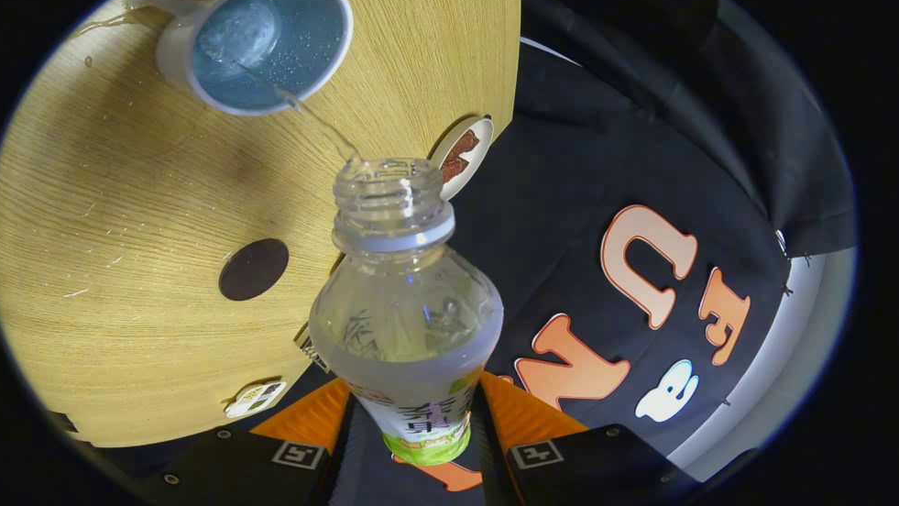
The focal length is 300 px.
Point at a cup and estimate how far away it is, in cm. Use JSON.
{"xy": [257, 44], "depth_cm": 13.0}
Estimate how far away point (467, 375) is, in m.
0.086
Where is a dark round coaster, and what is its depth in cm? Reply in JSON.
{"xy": [254, 269], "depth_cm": 34.8}
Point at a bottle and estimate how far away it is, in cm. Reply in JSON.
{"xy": [407, 319], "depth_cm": 8.1}
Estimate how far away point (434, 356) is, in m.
0.079
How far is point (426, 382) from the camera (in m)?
0.080
